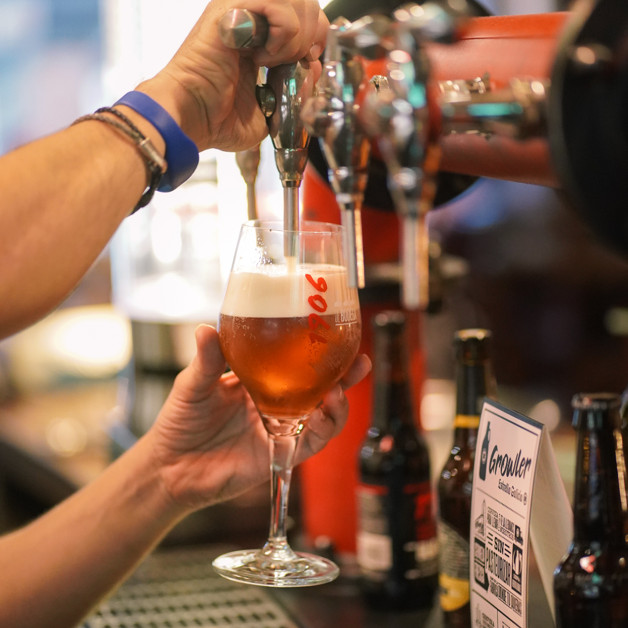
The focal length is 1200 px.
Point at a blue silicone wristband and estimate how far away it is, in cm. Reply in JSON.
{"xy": [170, 135], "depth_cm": 72.5}
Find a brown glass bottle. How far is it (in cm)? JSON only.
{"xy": [394, 485], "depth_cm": 95.7}
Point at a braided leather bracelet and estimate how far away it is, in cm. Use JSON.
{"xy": [142, 146], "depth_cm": 71.0}
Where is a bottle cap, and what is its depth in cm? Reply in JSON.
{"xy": [595, 407], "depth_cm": 71.2}
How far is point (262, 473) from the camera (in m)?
0.895
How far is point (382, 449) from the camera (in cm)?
97.5
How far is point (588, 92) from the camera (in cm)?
55.3
